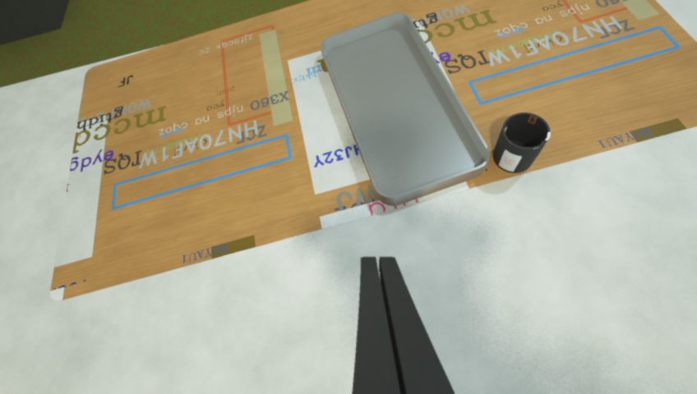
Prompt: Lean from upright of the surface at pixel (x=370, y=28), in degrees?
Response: 1

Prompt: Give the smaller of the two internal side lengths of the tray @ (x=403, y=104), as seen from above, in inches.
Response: 4

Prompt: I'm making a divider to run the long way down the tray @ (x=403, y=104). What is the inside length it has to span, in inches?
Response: 8

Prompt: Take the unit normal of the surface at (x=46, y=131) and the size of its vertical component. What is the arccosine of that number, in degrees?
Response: 0

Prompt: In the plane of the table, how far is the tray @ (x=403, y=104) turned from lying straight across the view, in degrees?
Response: 73

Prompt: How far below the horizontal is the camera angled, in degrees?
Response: 64

